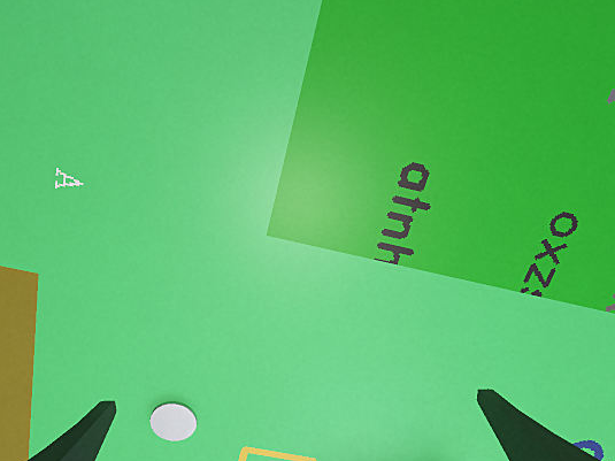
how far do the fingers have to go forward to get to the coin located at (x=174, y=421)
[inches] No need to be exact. 3 in
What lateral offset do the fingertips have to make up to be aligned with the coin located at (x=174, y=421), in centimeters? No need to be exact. left: 6 cm
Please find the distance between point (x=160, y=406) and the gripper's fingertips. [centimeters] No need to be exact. 11 cm
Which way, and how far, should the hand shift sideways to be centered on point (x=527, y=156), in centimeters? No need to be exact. right: 9 cm
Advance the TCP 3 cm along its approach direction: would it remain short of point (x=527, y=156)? yes
